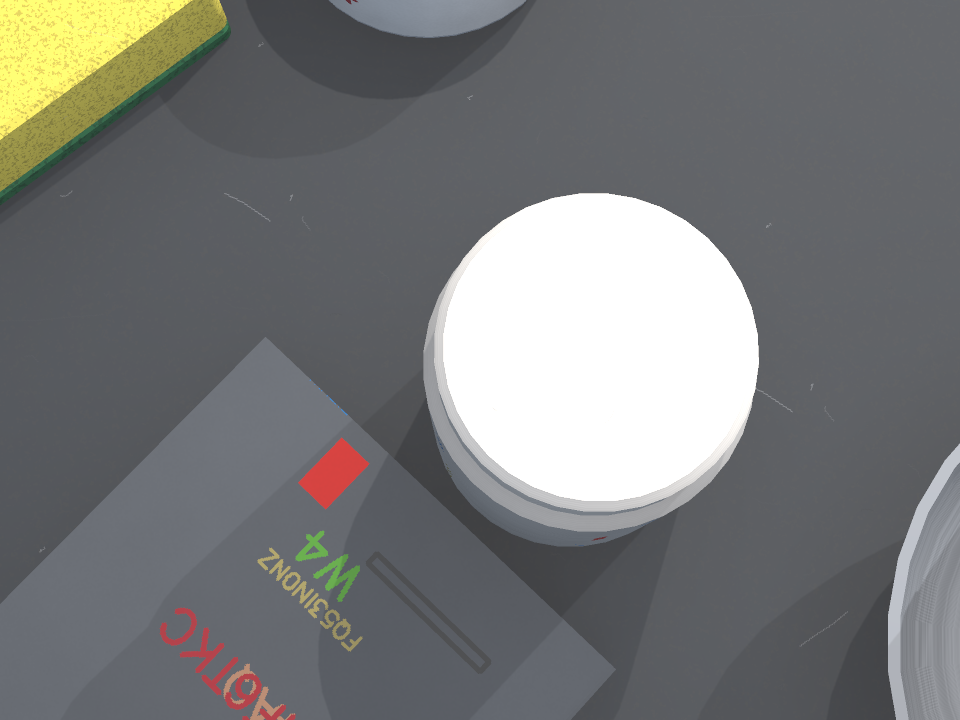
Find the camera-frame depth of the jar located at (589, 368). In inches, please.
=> 10.9
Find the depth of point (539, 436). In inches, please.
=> 10.8
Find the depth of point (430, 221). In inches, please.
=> 15.0
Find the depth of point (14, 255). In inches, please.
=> 14.9
